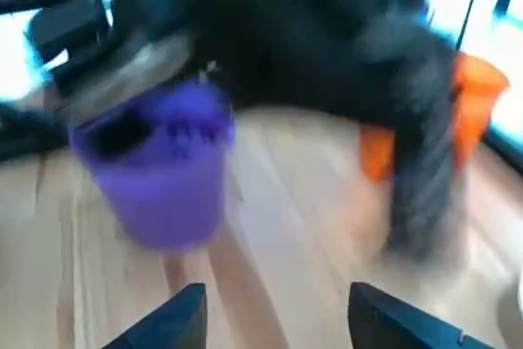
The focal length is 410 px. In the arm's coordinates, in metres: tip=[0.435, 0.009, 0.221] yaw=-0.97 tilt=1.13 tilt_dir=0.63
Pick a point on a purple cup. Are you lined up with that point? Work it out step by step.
Purple cup: pixel (158, 178)
Spot straight below the gripper: below the image
Offset right in the image ≈ -0.090 m
Offset up in the image ≈ 0.203 m
Image right, in the arm's axes = (cos(yaw), sin(yaw)) = (cos(-0.97), sin(-0.97)) = (0.565, -0.825)
Image up, in the arm's axes = (-sin(yaw), cos(yaw)) = (0.825, 0.565)
Move = offset right × image right + offset up × image up = -0.090 × (0.565, -0.825) + 0.203 × (0.825, 0.565) = (0.117, 0.189) m
Goal = tip + move = (0.435, 0.009) + (0.117, 0.189) = (0.552, 0.198) m
Distance to move = √(0.117² + 0.189²) = 0.222 m
Lined up (within 0.02 m)? 0.222 ≥ 0.02, so no
